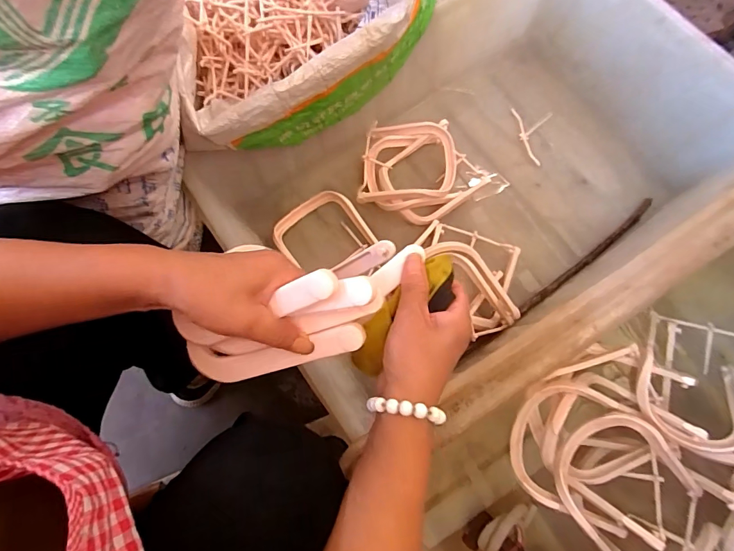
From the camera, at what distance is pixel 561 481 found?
1.887 feet

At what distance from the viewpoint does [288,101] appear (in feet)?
1.801

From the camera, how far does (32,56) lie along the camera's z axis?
0.213m

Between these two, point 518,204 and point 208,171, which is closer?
point 208,171

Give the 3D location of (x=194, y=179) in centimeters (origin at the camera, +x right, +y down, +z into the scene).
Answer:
(-27.7, -15.3, 63.9)

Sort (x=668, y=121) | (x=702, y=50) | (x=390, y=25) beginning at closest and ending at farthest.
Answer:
1. (x=390, y=25)
2. (x=702, y=50)
3. (x=668, y=121)

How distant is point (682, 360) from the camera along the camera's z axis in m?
0.717

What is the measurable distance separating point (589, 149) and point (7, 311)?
97.5 centimetres

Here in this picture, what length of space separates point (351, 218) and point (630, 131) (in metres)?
0.632

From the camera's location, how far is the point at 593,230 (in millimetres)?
838

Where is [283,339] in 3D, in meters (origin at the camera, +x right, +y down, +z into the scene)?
(-0.066, 0.050, 0.313)

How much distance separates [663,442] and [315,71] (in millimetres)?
710

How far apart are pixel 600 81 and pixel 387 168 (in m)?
0.502

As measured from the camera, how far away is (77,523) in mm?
177

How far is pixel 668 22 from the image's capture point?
0.711 m

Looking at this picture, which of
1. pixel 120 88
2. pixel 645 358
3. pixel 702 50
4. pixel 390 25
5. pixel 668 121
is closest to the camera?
pixel 120 88

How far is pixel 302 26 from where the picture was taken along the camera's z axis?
65.7 cm

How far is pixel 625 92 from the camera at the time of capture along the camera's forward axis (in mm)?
845

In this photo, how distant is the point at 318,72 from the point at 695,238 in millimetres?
559

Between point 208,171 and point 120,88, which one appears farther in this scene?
point 208,171

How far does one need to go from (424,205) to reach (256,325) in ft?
1.933

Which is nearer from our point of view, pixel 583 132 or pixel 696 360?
pixel 696 360

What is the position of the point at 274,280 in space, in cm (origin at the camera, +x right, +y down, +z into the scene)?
(-7.1, 0.4, 30.7)
